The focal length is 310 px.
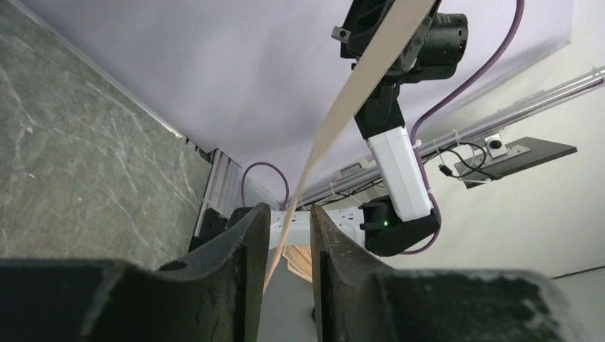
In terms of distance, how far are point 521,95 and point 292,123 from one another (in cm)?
63.3

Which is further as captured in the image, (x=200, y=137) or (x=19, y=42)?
(x=200, y=137)

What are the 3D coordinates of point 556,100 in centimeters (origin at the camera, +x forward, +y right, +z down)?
(68.8, 57.7, -16.3)

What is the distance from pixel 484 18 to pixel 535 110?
0.799ft

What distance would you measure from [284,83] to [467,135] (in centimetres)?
46.8

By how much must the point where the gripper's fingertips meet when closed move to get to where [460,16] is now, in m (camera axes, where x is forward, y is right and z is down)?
(0.188, 0.182, -0.191)

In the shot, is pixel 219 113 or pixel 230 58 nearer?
pixel 230 58

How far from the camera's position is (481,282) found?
0.108 feet

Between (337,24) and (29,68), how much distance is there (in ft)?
1.77

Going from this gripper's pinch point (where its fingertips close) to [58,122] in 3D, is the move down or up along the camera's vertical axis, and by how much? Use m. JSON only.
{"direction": "up", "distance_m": 0.100}

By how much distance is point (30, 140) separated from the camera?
448 millimetres

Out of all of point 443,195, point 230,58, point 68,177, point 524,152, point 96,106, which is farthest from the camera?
point 443,195

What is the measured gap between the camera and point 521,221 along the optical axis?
1.53 metres

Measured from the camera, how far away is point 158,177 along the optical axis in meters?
0.62

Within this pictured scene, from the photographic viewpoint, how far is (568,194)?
4.528 ft

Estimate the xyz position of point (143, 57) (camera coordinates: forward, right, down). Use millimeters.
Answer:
(639, -330, -242)

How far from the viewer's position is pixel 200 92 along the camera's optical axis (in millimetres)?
704

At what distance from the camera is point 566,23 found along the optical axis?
0.70 metres

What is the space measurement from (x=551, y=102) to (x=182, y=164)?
848 millimetres

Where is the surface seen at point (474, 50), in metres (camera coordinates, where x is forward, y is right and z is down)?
(0.707, 0.401, -0.285)

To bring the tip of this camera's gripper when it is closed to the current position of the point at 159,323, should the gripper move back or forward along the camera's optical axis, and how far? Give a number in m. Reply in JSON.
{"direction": "back", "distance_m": 0.106}

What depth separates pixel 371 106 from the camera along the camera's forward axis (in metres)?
0.38

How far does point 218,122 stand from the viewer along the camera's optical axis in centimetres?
76.8

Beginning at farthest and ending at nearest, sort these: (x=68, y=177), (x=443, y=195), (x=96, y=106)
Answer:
(x=443, y=195) > (x=96, y=106) > (x=68, y=177)

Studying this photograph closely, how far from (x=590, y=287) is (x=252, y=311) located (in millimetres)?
2768

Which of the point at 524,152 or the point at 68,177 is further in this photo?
the point at 524,152

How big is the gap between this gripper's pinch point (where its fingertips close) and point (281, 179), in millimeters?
769
